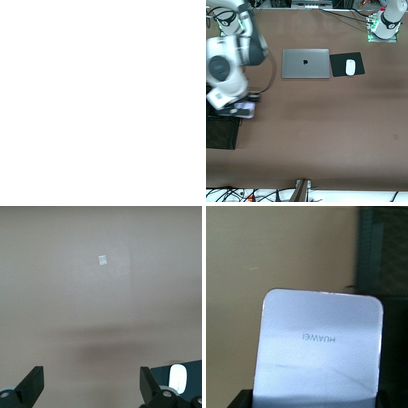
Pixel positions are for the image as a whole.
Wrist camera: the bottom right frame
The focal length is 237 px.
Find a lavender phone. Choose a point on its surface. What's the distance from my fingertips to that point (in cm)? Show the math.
Where the fingertips would meet: at (316, 399), depth ≈ 16.4 cm
Lavender phone: at (318, 374), depth ≈ 14.2 cm
Ahead = object depth − fingertip depth = 14.2 − 16.4 = -2.2 cm
Right of the fingertips ≈ 0.3 cm
Down from the fingertips ≈ -2.3 cm
Distance = √(ahead² + right² + down²) = √((-2.2)² + 0.3² + (-2.3)²) = 3.2 cm
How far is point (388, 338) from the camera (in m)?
0.300
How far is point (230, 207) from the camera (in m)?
0.368
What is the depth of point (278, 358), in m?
0.144
